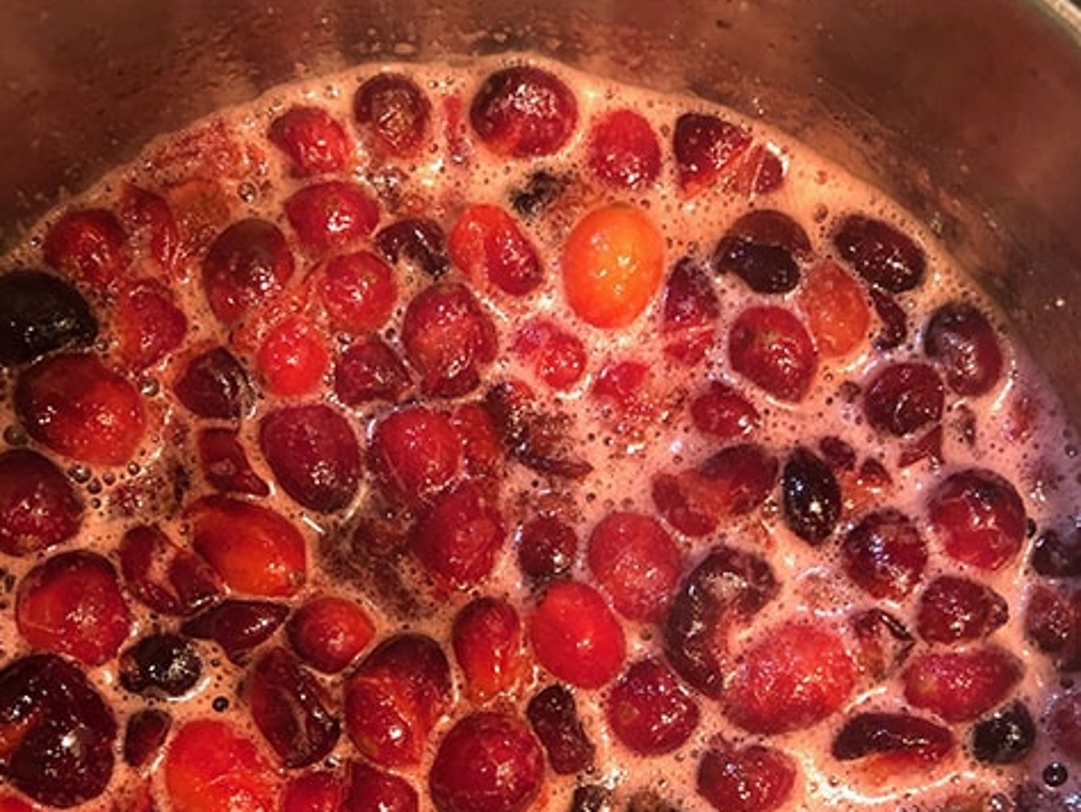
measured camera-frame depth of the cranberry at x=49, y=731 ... 365 millimetres
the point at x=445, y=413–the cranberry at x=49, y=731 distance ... 72 millimetres
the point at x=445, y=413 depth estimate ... 375 millimetres
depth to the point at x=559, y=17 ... 363 millimetres
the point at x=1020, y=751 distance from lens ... 377 millimetres
